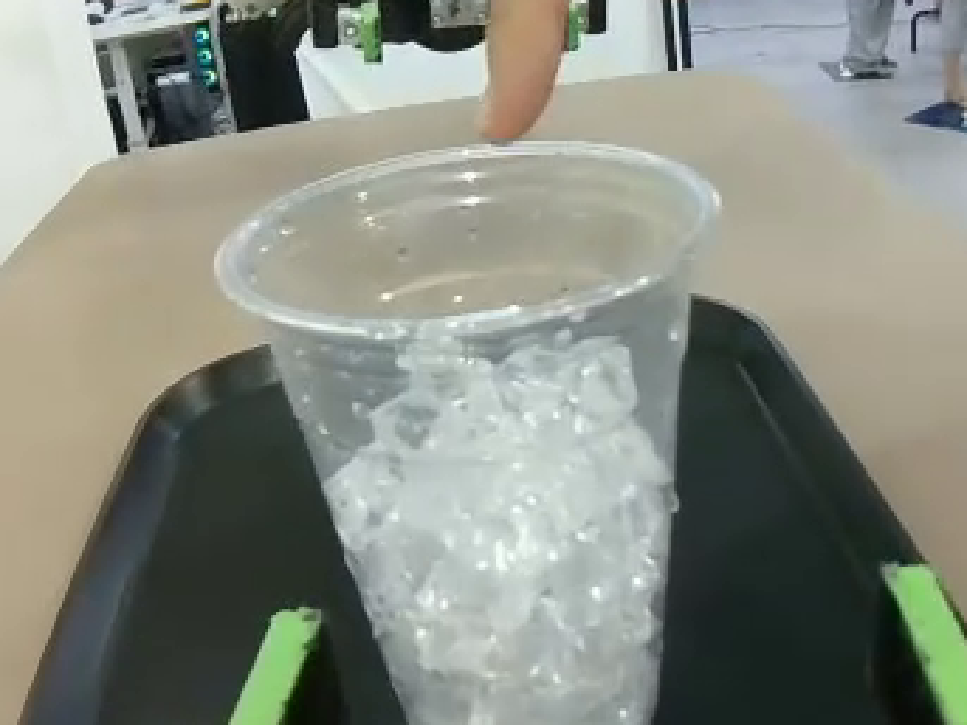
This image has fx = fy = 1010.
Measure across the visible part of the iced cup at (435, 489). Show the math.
True size ≈ 12.7 cm
Edge pixels: (406, 721), (478, 147)
Size in pixels = sqrt((478 - 406)^2 + (721 - 147)^2) = 578 px
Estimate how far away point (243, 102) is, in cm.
253.3
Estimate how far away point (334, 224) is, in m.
0.20
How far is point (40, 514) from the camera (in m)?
0.37
